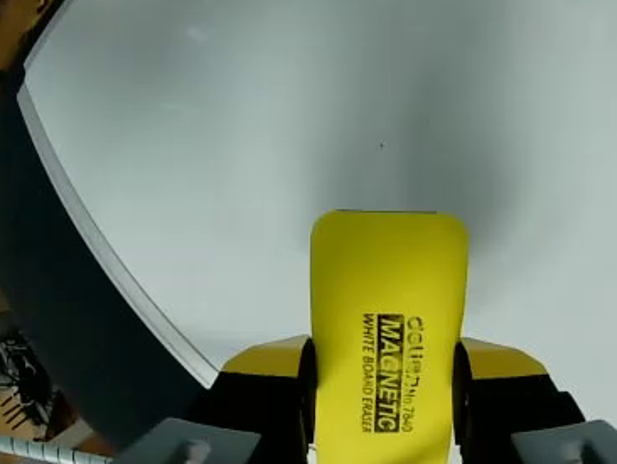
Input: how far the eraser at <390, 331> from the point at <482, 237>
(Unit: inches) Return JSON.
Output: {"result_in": 3.6}
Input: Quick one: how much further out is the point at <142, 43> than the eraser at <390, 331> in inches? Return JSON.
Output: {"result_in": 3.9}
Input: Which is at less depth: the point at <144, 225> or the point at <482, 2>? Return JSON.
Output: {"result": "point at <482, 2>"}
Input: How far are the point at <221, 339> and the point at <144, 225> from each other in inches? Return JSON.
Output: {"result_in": 3.2}
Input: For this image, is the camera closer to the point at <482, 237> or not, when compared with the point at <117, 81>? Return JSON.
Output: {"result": true}
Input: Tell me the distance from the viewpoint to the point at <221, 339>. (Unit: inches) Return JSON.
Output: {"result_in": 7.8}
